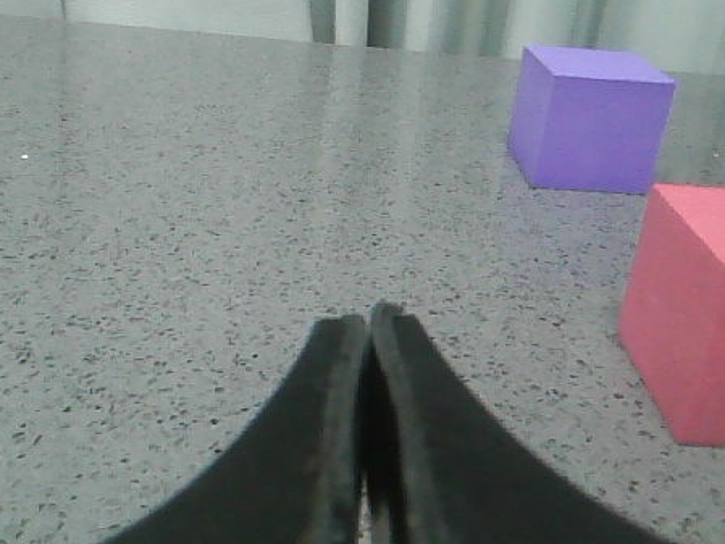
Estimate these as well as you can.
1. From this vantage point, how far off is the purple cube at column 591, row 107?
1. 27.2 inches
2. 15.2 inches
2
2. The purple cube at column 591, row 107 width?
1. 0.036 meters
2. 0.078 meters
2
